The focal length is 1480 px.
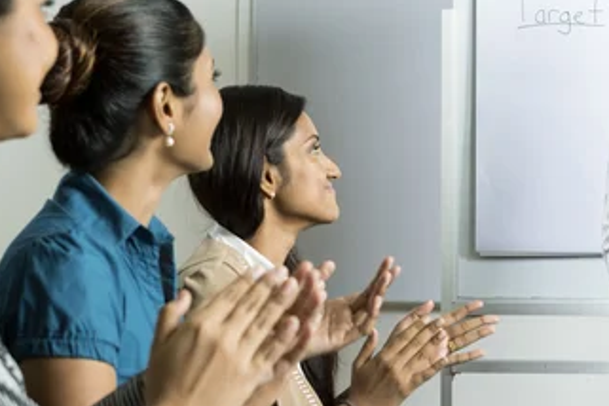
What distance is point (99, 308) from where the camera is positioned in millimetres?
1803

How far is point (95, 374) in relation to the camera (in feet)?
5.74

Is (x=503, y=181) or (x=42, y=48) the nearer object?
(x=42, y=48)

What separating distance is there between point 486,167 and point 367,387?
1673 mm

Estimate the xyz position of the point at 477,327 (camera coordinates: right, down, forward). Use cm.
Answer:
(27, 19, 230)

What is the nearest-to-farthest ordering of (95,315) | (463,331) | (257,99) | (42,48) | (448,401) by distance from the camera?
(42,48), (95,315), (463,331), (257,99), (448,401)

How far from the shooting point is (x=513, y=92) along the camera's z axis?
3790 mm

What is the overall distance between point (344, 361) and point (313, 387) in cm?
158

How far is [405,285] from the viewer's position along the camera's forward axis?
13.4ft

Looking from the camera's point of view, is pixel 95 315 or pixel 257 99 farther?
pixel 257 99

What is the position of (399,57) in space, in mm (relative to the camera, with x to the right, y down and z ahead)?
(263, -402, 4100)

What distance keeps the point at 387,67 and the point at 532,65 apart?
0.48 m

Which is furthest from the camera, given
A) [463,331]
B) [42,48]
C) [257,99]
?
[257,99]

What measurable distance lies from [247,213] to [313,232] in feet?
4.99

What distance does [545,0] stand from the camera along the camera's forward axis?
3786mm

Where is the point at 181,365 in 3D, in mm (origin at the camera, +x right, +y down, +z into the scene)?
(-96, 126, 1154)

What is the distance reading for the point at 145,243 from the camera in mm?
2038

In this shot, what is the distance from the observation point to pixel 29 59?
1.27 metres

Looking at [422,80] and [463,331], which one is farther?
[422,80]

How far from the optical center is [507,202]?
3.80 m

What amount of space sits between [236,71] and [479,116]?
801 millimetres

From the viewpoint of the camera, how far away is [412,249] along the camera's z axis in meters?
4.10

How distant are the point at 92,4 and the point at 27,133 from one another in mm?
772
